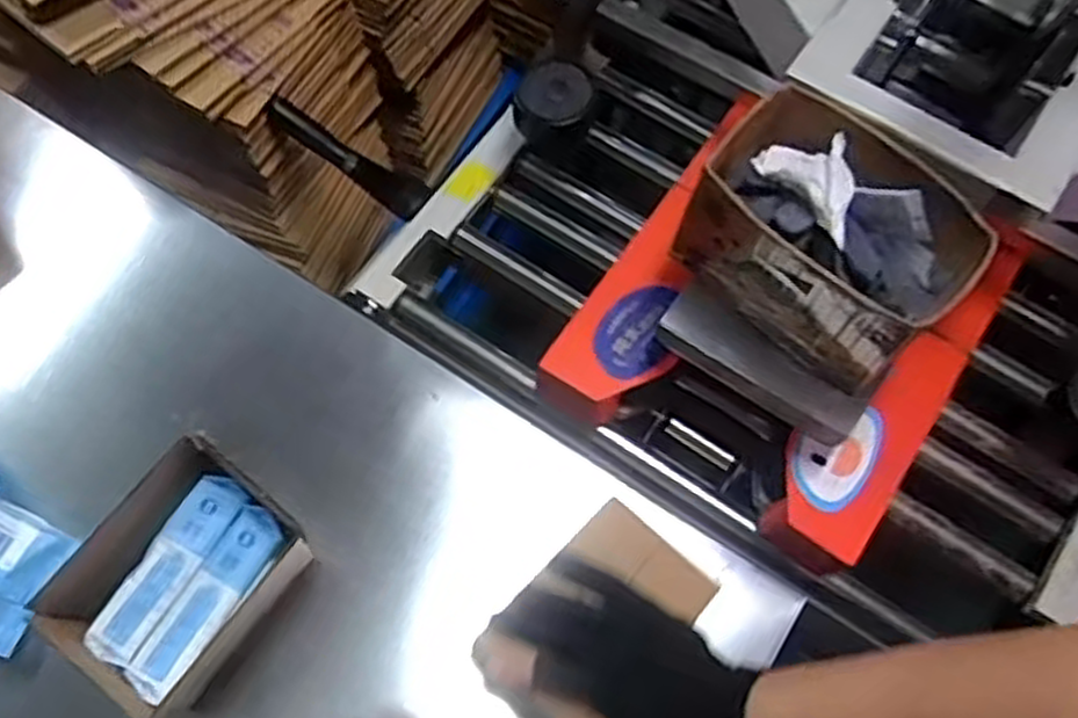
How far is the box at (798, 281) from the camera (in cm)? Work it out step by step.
Endpoints: (718, 145), (943, 318)
Physical size ~ 21.0 cm
Apparent size = sqrt((943 - 718)**2 + (318 - 145)**2) = 284 px
Focal length ~ 860 px
Depth = focal length * physical size / apparent size = 860 * 21.0 / 284 = 63.6 cm
